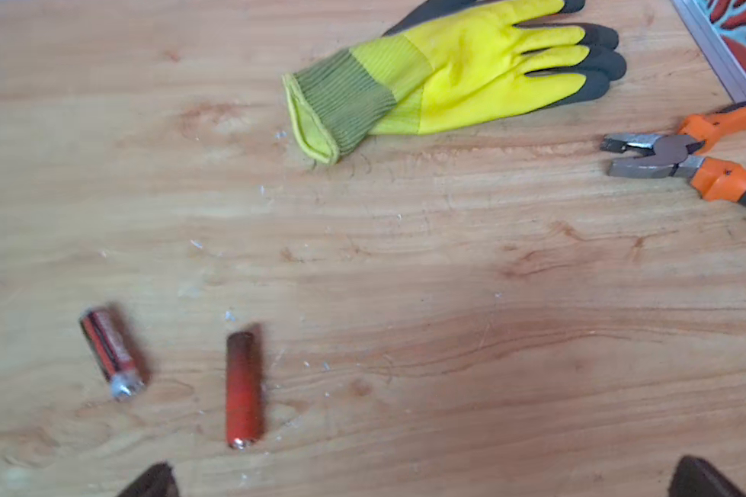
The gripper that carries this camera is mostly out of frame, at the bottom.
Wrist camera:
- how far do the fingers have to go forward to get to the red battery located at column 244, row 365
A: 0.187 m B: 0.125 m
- B: 0.125 m
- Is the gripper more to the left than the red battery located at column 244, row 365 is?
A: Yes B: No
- B: No
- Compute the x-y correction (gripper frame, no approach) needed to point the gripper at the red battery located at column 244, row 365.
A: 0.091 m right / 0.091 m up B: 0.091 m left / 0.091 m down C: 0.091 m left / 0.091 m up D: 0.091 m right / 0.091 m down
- B: 0.091 m left / 0.091 m down
